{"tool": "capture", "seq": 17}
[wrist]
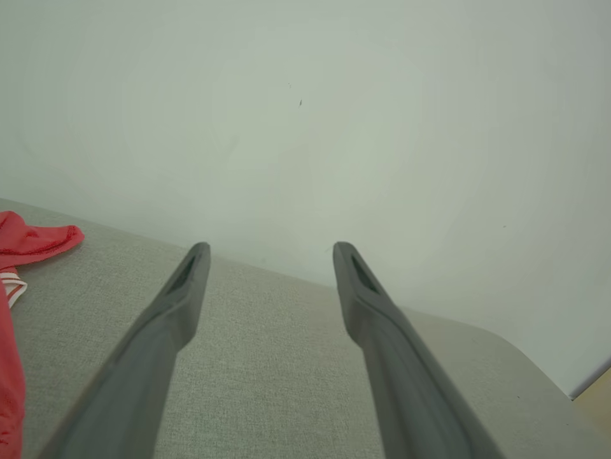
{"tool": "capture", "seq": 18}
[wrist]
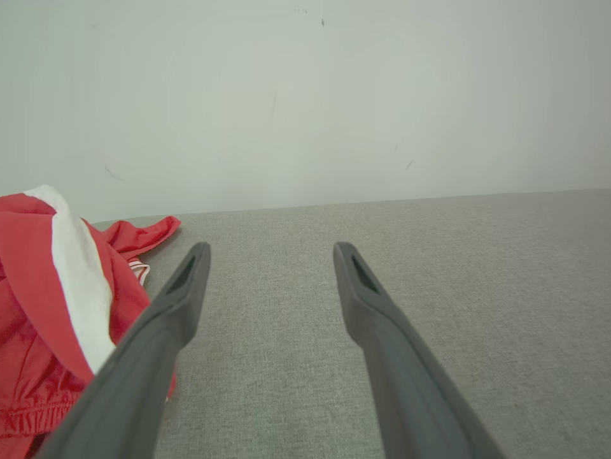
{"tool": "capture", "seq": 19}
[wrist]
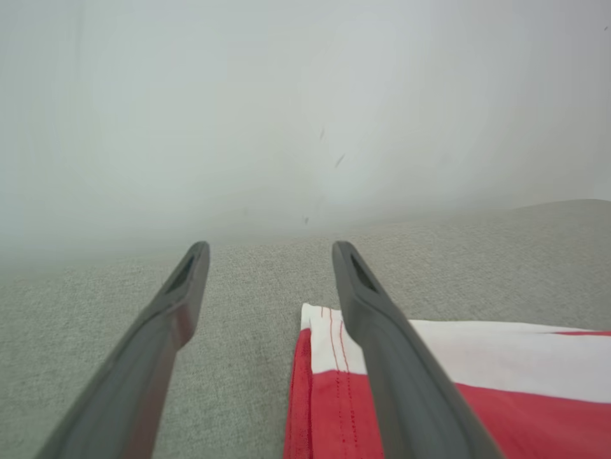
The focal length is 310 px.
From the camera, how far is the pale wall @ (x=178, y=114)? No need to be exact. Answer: roughly 271 millimeters
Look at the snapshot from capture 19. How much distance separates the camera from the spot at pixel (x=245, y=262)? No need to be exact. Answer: roughly 209 millimeters
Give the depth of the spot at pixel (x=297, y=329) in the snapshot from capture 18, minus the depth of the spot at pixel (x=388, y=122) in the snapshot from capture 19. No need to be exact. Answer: -127 millimeters
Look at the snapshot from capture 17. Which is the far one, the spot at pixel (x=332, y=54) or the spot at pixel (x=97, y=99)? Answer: the spot at pixel (x=332, y=54)
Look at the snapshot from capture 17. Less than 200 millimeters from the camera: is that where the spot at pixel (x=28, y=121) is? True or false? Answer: false
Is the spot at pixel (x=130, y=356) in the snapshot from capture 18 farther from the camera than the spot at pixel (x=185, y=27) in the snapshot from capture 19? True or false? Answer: false
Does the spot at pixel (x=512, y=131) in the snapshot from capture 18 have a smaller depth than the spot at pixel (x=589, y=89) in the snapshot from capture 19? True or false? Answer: false
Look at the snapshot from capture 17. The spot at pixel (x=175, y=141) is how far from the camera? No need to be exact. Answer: roughly 478 millimeters
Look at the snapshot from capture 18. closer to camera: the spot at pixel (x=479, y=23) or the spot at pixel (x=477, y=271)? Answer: the spot at pixel (x=477, y=271)
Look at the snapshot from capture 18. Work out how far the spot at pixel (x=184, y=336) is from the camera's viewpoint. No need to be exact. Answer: roughly 80 millimeters
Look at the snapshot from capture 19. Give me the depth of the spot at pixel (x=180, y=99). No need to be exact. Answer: roughly 265 millimeters
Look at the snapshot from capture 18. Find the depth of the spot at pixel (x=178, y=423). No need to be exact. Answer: roughly 186 millimeters
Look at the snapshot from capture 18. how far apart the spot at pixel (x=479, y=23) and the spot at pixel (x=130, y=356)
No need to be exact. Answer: roughly 650 millimeters
